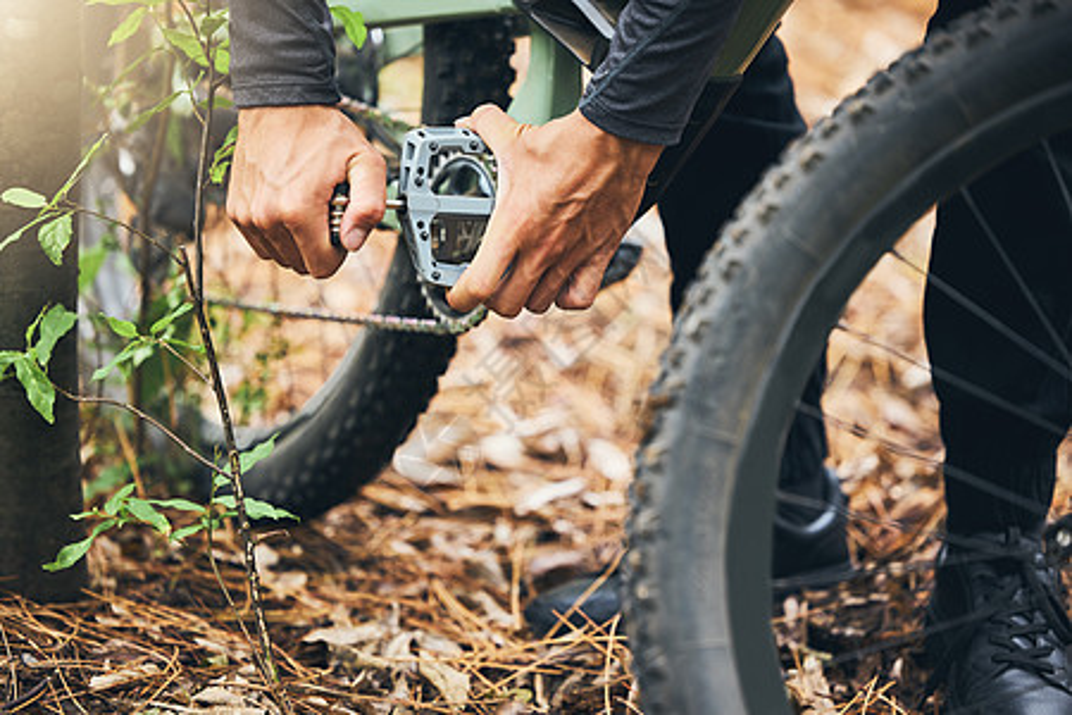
the bicycle tire located at (377, 353) camera distance:
144.2 centimetres.
depth at the surface at (970, 423):
120.5 centimetres.
distance camera to the black shoe located at (792, 563):
139.3 centimetres.
Euclidean distance the surface at (970, 423) to the bicycle tire located at (377, 353):
50.2 centimetres.
lens-to-surface at (839, 148) distance:
93.4 centimetres.
the surface at (968, 65) to the black shoe located at (792, 563) dist:
56.7 centimetres.
lens-to-surface at (977, 60) distance:
93.0 centimetres.
